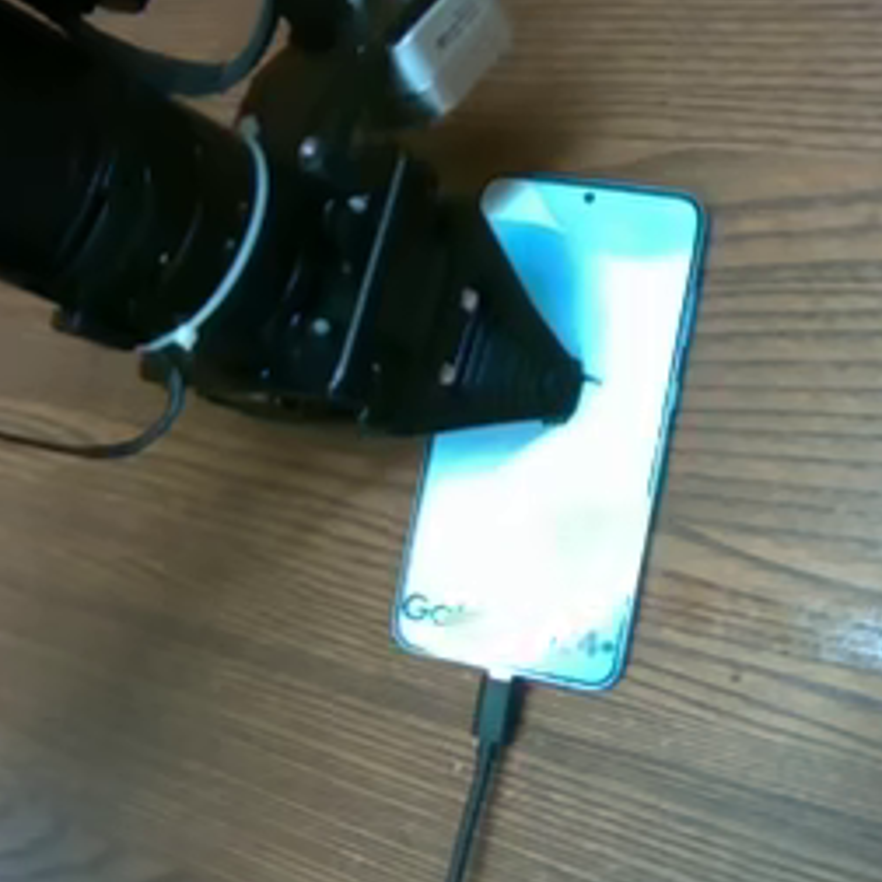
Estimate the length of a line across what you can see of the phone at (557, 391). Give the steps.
Real size ~ 16.3 cm
Opposite edges: (502, 674), (599, 183)
Size in pixels = sqrt((599 - 502)**2 + (674 - 183)**2) = 500 px
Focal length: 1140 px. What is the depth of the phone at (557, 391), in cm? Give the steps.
Depth = focal length * real size / size in pixels = 1140 * 16.3 / 500 = 37.2 cm
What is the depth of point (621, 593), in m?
0.357
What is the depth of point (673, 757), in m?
0.352
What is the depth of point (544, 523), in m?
0.368
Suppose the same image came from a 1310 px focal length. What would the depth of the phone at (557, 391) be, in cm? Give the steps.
Depth = focal length * real size / size in pixels = 1310 * 16.3 / 500 = 42.7 cm
